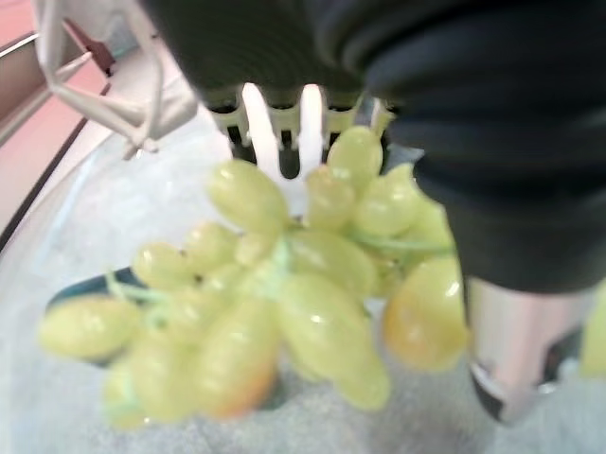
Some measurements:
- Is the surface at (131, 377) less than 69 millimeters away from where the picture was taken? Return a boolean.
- False
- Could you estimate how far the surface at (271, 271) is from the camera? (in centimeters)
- The camera is 10.4 centimeters from the surface at (271, 271).
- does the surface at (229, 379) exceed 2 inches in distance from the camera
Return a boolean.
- True
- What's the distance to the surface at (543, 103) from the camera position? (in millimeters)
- The depth is 44 millimeters.
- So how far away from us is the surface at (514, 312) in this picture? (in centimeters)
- 6.0 centimeters from the camera.
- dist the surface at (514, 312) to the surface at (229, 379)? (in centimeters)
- My estimate is 7.8 centimeters.
